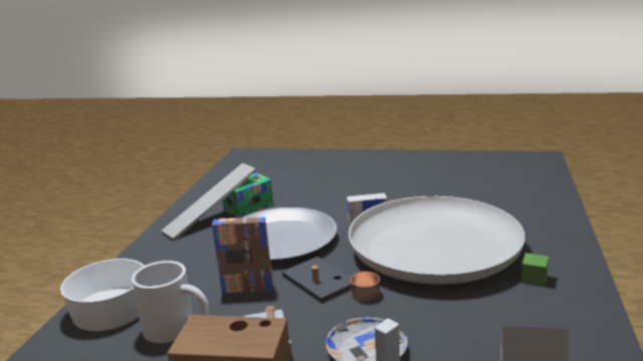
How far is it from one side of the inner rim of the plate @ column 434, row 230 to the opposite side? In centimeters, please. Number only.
26.3
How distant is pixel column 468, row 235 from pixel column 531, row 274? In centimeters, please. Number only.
16.1
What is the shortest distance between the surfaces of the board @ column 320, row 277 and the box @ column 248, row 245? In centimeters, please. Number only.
2.3
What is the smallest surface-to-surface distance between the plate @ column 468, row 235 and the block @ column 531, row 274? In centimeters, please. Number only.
0.8
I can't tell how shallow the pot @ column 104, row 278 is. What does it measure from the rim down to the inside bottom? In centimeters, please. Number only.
4.4
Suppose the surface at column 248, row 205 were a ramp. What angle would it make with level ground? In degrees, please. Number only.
90
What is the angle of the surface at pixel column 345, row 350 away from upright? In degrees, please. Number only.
89
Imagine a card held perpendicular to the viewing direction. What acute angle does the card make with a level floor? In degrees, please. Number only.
68
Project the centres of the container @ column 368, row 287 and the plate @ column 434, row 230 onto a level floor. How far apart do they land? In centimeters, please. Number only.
16.4
